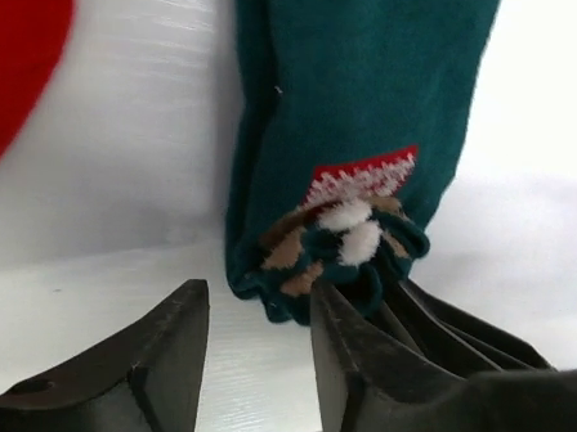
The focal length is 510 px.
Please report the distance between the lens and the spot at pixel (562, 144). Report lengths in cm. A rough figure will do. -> Its depth is about 23 centimeters.
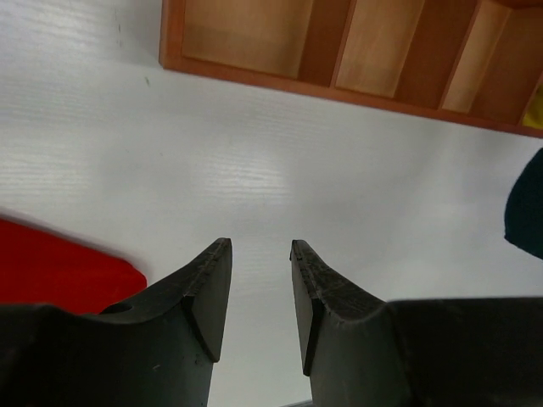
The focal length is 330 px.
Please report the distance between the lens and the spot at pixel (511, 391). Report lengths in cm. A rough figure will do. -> Its depth is about 3 centimeters.
